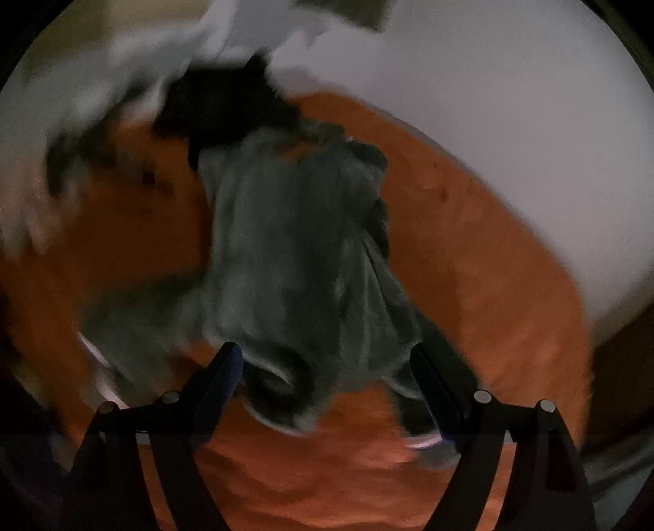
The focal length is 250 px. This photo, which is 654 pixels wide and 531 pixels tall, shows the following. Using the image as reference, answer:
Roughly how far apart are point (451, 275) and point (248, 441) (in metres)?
0.430

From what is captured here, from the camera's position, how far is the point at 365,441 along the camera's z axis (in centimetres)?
24.3

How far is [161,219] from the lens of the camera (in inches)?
14.43

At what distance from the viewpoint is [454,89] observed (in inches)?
30.72

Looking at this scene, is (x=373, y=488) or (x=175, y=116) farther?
(x=175, y=116)

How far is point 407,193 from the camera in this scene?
22.76 inches

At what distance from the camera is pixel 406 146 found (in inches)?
30.95

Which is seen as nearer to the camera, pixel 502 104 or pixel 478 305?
pixel 478 305

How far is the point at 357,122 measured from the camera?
832 millimetres

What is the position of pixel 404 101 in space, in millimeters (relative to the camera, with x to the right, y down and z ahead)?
(391, -868, 982)

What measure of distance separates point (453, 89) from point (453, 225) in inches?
31.41

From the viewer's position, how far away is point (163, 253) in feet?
1.076

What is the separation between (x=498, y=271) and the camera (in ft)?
1.596

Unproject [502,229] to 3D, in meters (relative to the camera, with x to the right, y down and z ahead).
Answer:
(0.535, -0.144, 0.615)

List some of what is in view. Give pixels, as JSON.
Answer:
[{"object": "black garment", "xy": [229, 106]}, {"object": "green garment", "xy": [294, 245]}]

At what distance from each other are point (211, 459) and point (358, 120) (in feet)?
3.495

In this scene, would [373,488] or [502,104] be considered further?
[502,104]

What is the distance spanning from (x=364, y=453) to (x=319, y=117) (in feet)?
3.122
